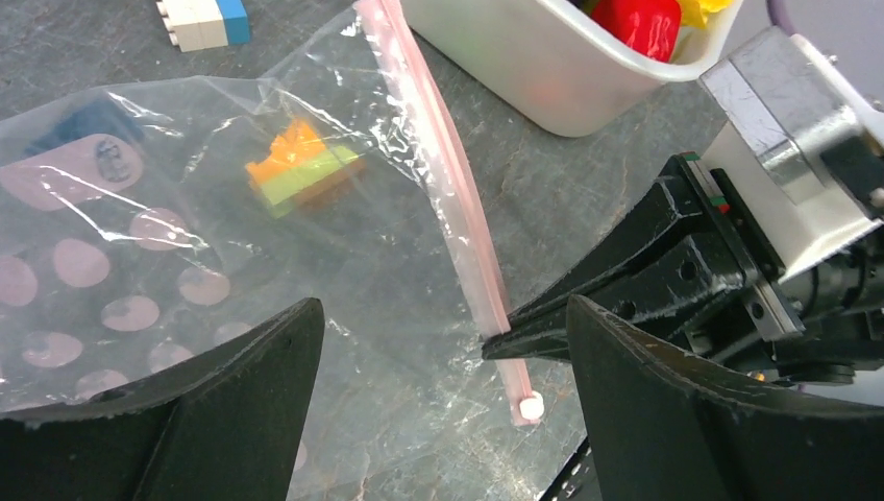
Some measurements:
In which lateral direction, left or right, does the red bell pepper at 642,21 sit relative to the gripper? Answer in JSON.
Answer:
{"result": "right"}
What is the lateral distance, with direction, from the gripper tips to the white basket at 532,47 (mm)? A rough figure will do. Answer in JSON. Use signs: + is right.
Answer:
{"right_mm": 73}
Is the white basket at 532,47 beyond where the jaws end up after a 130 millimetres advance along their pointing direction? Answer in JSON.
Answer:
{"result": true}
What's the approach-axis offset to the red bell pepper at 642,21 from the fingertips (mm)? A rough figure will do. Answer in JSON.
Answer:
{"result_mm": 305}
